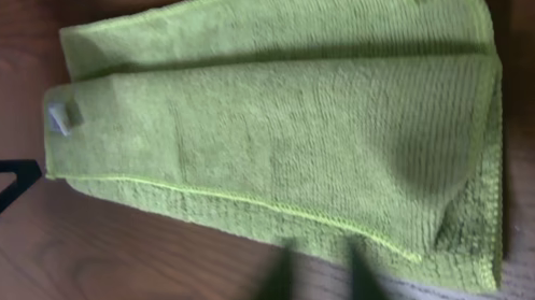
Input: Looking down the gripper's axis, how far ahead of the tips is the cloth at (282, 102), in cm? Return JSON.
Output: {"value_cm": 6.8}
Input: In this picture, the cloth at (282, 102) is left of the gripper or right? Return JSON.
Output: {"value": "left"}
